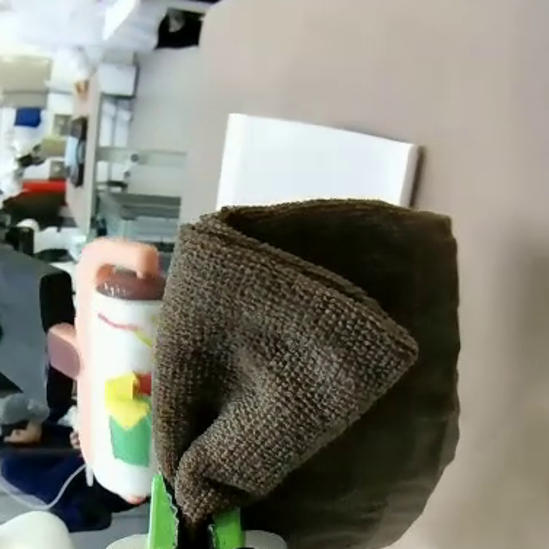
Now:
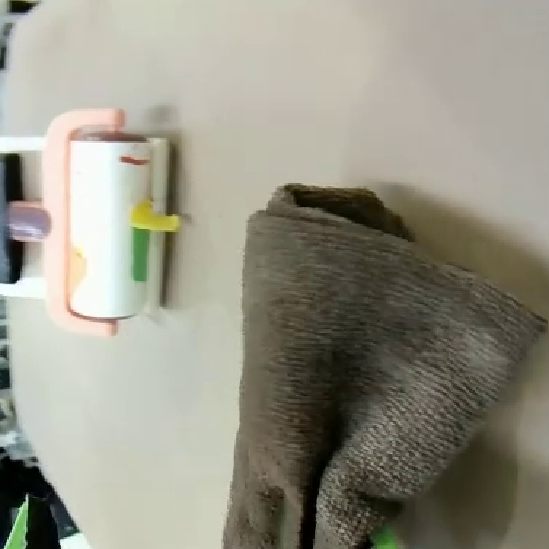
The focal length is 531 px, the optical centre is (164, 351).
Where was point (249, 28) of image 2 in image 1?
[507, 41]
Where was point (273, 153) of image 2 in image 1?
[530, 174]
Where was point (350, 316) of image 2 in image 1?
moved
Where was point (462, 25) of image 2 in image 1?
out of view
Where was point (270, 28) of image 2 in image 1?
[532, 45]
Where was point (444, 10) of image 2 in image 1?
out of view
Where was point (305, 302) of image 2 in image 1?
moved
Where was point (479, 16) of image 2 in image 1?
out of view
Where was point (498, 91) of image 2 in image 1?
out of view
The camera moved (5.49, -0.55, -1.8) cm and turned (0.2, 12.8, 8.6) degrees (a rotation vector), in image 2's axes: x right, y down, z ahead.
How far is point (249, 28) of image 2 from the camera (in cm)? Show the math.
In image 1: (507, 41)
Lens distortion: too large to triangulate
Estimated depth ≈ 24.0 cm
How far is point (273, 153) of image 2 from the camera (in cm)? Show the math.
In image 1: (530, 174)
Lens distortion: too large to triangulate
Estimated depth ≈ 24.4 cm
